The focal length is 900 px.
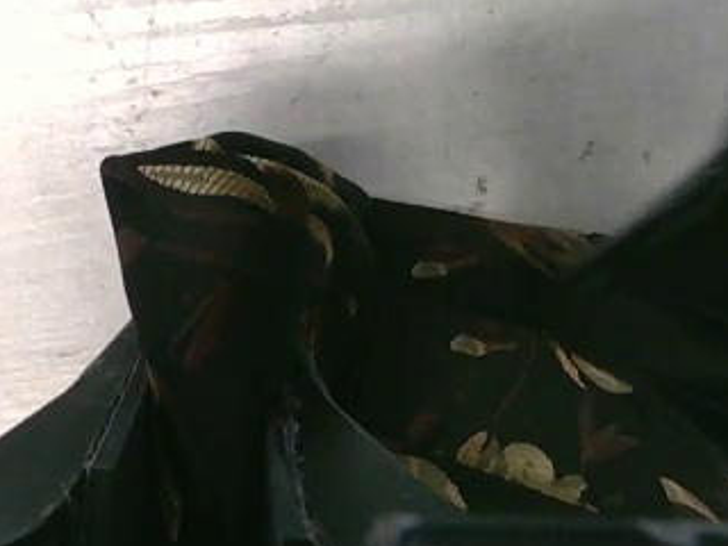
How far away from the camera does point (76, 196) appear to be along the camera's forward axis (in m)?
0.185

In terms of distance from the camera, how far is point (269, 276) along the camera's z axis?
4.40 inches

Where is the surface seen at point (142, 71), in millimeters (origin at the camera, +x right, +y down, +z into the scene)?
(-46, -42, 181)

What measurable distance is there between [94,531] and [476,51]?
142mm

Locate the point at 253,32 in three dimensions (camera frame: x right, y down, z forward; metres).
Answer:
(-0.023, -0.050, 0.182)

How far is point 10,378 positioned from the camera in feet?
0.630

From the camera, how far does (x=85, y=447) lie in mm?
89

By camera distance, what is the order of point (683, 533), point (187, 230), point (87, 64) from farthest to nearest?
1. point (87, 64)
2. point (187, 230)
3. point (683, 533)

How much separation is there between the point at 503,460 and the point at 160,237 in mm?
110

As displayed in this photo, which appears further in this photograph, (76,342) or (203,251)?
(76,342)

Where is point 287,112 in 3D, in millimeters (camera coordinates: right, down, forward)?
(-16, -34, 186)

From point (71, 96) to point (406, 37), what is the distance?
7.1 centimetres

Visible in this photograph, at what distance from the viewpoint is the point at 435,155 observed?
0.191m

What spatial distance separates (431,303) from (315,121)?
4.5cm

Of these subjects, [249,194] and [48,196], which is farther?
[48,196]

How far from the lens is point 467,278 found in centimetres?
19.2

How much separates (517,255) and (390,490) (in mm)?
115

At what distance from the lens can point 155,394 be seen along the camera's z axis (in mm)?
109

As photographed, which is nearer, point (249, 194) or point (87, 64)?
point (249, 194)

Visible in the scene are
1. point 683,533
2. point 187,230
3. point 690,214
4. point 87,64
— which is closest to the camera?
point 683,533

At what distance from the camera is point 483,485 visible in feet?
0.642

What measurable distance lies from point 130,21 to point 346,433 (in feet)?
0.383

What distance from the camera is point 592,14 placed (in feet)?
0.617
